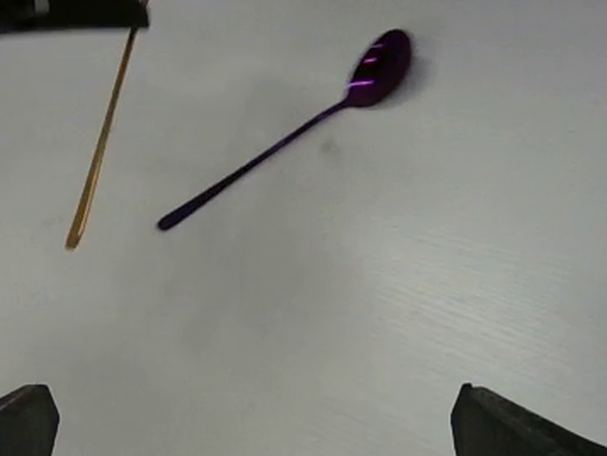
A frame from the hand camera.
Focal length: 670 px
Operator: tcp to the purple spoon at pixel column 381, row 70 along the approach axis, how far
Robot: about 11.8 inches
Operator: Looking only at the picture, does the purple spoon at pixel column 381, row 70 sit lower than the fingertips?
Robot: no
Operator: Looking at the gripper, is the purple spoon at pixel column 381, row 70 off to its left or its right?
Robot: right
